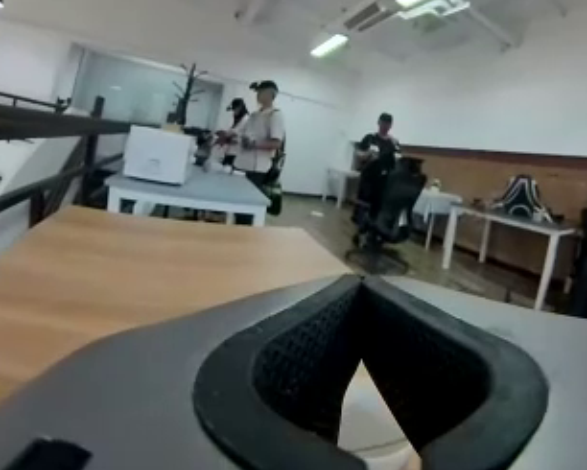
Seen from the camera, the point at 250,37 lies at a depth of 4.75 m.
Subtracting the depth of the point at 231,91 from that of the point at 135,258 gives -4.46 m.
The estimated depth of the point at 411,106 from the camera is 4.05 m.
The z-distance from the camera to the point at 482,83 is 2.82 m.
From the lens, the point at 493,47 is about 2.54 m away.
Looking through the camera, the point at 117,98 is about 5.03 m away.
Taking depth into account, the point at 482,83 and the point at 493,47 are 0.52 m apart.
